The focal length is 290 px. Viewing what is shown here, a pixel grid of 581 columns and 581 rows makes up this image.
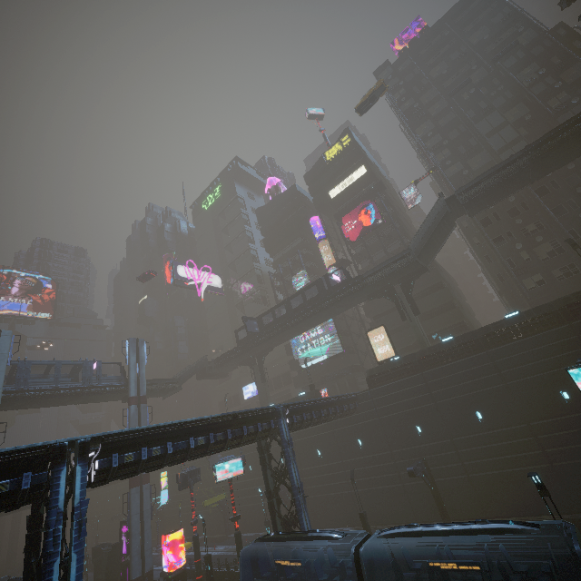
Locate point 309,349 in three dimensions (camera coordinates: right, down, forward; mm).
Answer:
(3215, 10273, 50188)

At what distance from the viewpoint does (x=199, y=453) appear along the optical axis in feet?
56.3

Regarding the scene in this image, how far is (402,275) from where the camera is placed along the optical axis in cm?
3512

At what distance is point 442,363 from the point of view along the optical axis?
28.3 m

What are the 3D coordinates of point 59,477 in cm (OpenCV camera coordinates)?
(-949, 770, 1194)

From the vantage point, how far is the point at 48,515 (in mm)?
11234

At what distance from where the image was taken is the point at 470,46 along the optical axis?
141ft

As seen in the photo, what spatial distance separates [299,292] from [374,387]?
16.1 m

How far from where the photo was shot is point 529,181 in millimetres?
29719

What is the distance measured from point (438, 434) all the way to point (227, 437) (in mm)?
20005

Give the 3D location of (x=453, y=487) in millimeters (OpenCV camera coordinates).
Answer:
(14137, 17051, 25203)

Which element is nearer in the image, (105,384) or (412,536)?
(412,536)

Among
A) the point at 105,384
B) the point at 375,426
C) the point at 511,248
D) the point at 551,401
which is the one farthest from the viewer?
the point at 105,384

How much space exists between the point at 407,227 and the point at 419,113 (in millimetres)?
16995

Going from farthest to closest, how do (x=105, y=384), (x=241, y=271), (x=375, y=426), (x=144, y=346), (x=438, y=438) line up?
1. (x=241, y=271)
2. (x=144, y=346)
3. (x=105, y=384)
4. (x=375, y=426)
5. (x=438, y=438)

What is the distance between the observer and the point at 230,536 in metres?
39.1

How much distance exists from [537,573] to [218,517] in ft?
132

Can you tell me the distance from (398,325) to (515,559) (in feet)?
88.4

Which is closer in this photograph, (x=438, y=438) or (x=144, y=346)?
(x=438, y=438)

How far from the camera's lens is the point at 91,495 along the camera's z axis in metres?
70.4

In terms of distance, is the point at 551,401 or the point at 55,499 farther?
the point at 551,401

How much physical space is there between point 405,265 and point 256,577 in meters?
29.2

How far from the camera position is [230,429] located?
61.2 ft
